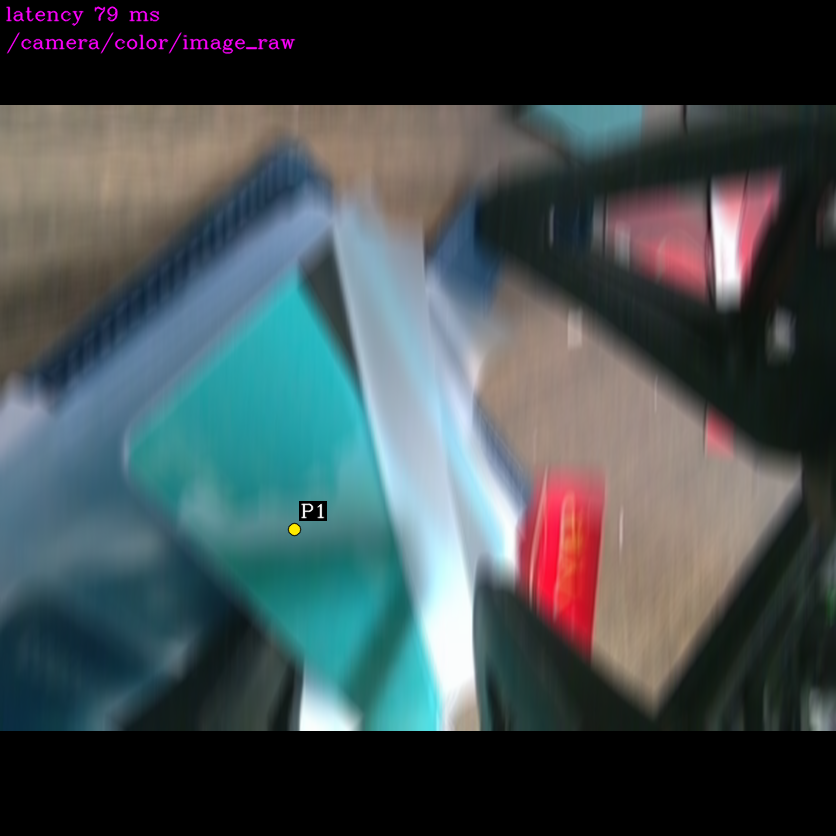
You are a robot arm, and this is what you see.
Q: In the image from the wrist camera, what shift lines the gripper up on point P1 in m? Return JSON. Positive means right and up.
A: {"right_m": -0.013, "up_m": 0.024}
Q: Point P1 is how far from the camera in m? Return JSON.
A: {"estimate_m": 0.077}
